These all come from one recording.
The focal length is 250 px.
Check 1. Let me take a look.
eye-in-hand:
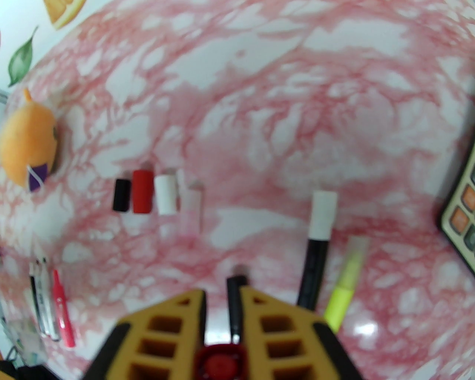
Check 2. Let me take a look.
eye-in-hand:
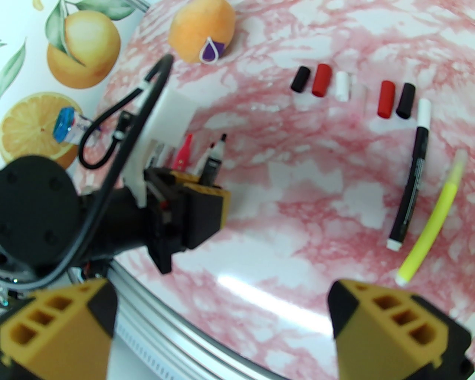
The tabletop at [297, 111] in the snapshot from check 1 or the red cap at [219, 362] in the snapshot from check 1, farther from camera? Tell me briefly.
The tabletop is farther.
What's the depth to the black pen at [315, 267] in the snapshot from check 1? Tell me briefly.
Depth: 14.3 cm.
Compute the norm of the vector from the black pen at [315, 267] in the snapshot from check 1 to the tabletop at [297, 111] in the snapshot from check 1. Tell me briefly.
11.2 cm or so.
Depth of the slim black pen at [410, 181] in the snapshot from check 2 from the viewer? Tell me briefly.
I'd say 16.3 cm.
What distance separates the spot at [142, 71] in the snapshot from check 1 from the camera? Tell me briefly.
Somewhere near 24.6 cm.
